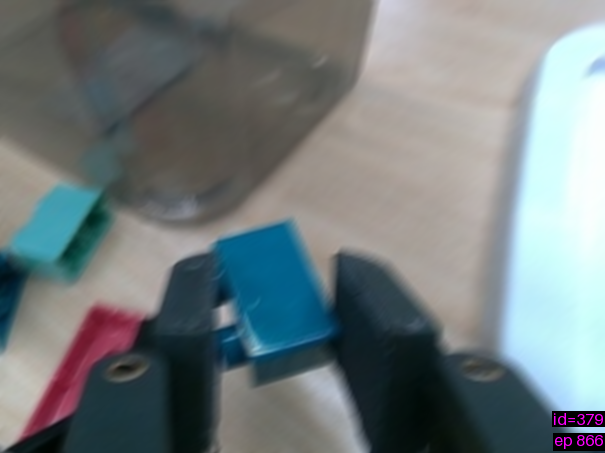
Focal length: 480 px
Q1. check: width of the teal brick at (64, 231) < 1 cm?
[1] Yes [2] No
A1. [2] No

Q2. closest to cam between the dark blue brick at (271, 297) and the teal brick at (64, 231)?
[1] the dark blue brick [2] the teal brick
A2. [1] the dark blue brick

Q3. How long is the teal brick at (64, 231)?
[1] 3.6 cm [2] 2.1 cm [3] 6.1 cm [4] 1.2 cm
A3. [1] 3.6 cm

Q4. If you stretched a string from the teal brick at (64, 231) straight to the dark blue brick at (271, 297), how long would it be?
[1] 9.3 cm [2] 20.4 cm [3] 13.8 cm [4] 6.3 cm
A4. [1] 9.3 cm

